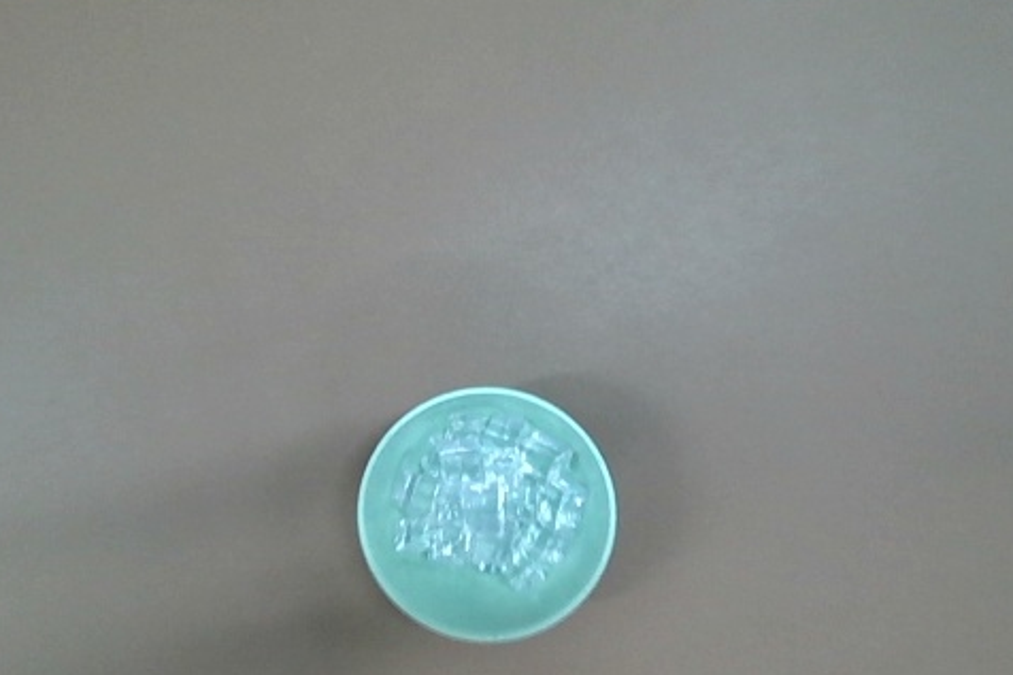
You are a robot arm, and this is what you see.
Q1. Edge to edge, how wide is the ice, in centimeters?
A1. 10.1

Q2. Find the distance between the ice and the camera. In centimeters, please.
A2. 45.4

